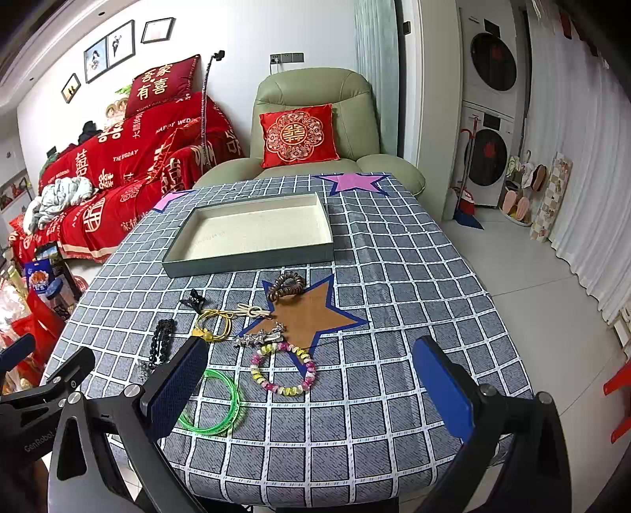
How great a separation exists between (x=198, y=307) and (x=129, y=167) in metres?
1.858

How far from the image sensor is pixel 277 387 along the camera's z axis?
23.0 cm

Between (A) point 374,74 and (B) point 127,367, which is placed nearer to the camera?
(B) point 127,367

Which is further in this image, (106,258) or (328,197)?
(106,258)

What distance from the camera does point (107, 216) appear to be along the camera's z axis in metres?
1.085

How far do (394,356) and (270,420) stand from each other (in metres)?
0.152

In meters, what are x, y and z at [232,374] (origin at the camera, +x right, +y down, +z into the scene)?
(-0.086, 0.117, 0.244)

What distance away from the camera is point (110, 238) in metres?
1.166

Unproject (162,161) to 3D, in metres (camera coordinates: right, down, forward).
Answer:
(-0.812, -0.597, 1.072)

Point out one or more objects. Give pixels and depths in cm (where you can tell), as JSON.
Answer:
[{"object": "yellow cord", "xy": [215, 321]}, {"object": "pastel bead bracelet", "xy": [284, 369]}, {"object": "brown coil tie", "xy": [286, 286]}, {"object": "star clip", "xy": [258, 335], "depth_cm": 27.7}, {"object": "green ring", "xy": [213, 402]}, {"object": "cream clip", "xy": [252, 311], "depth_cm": 31.1}]

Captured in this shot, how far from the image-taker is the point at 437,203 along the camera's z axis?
4.522ft

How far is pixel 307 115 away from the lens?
3.676ft

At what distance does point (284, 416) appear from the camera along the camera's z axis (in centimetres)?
20.8

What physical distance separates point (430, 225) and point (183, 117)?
1.757 m

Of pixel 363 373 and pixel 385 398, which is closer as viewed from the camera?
pixel 385 398

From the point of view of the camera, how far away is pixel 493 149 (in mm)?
1303

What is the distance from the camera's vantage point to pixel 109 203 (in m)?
1.089

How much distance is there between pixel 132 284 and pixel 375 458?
45.9 centimetres
